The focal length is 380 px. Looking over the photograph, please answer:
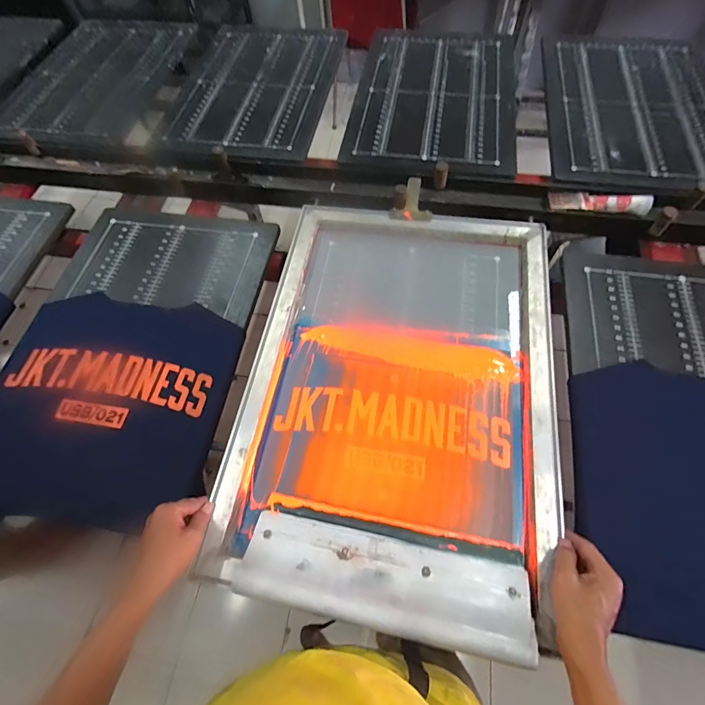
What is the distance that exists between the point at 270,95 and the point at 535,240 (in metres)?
0.756

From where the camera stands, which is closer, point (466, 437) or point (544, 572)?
point (544, 572)

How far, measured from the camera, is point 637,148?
2.727 ft

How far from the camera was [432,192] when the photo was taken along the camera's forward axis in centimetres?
78.1

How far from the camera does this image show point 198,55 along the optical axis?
3.577ft

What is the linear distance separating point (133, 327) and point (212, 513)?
37.1 centimetres

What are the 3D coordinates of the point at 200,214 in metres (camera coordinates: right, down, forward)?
(-0.333, -0.302, 0.842)

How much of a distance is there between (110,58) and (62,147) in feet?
1.290

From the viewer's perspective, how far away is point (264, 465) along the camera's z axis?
570mm

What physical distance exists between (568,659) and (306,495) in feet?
1.130

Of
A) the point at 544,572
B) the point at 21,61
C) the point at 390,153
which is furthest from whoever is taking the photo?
the point at 21,61

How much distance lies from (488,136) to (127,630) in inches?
41.38

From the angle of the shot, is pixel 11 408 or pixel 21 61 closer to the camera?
pixel 11 408

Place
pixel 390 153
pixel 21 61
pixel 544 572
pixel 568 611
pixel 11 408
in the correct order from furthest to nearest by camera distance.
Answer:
pixel 21 61, pixel 390 153, pixel 11 408, pixel 544 572, pixel 568 611

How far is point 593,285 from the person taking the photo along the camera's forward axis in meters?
0.681

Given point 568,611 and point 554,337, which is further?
point 554,337

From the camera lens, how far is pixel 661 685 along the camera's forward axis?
1017 millimetres

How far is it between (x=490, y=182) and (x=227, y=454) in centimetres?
71.0

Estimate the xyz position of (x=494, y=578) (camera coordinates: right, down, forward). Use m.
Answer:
(0.174, 0.277, 0.471)

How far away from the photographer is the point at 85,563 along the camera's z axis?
4.552 feet

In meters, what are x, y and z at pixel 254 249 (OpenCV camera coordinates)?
(-0.194, -0.202, 0.756)

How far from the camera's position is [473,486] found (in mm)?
539

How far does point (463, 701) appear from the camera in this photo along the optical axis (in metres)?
0.430
